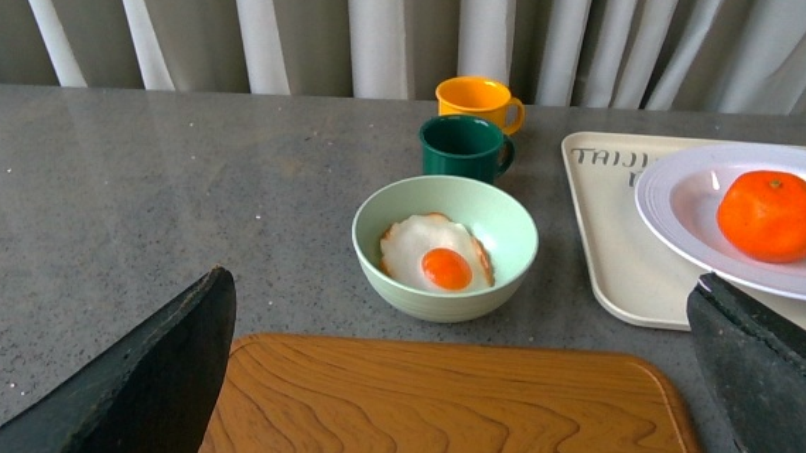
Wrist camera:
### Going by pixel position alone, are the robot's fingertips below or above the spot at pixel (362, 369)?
above

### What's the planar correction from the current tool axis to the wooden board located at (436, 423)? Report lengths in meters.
right by 0.008 and down by 0.211

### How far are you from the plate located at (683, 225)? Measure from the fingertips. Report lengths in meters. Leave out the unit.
0.438

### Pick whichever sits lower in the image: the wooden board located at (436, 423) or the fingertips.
the wooden board located at (436, 423)

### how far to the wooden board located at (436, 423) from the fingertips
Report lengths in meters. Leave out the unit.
0.244

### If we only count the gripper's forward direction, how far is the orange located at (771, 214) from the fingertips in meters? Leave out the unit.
0.266

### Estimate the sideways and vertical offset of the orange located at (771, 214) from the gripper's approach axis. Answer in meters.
right by 0.263 and down by 0.167

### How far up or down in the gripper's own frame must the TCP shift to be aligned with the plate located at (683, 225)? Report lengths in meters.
down by 0.210

